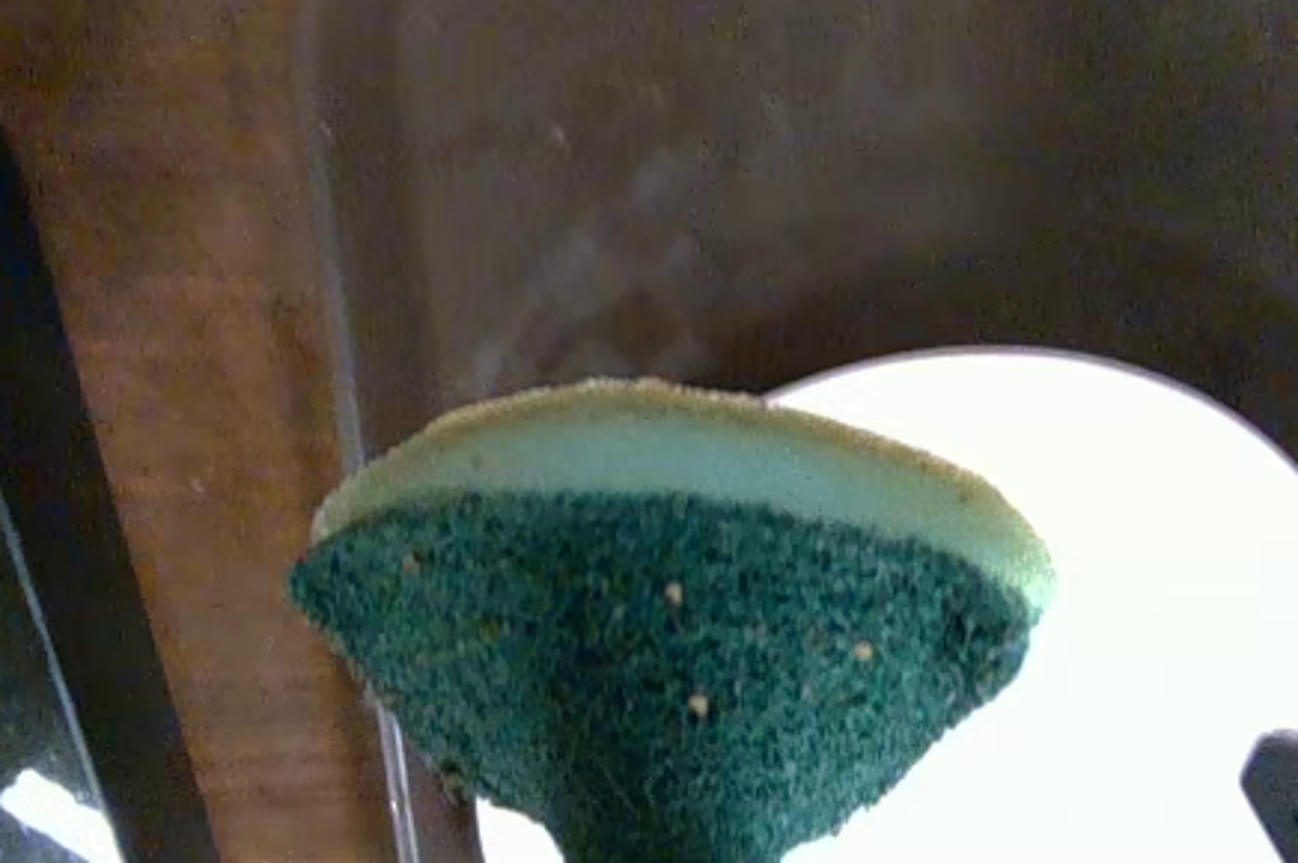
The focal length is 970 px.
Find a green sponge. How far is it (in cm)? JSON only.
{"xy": [662, 647], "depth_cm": 7.1}
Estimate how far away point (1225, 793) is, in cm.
23.2
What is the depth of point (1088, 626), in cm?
21.2
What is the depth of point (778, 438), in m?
0.07
